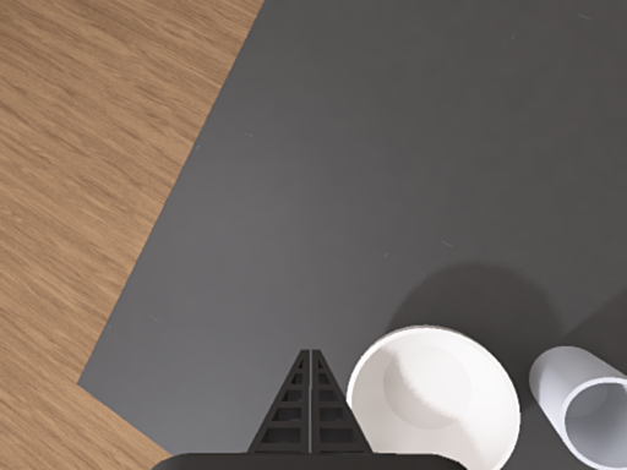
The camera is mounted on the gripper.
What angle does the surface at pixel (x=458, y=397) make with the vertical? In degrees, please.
90 degrees
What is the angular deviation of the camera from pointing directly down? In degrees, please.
13 degrees
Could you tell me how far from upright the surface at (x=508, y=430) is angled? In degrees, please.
10 degrees
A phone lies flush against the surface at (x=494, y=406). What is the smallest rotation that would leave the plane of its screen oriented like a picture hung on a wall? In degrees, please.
32 degrees
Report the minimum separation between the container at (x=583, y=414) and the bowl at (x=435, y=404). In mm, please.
24 mm
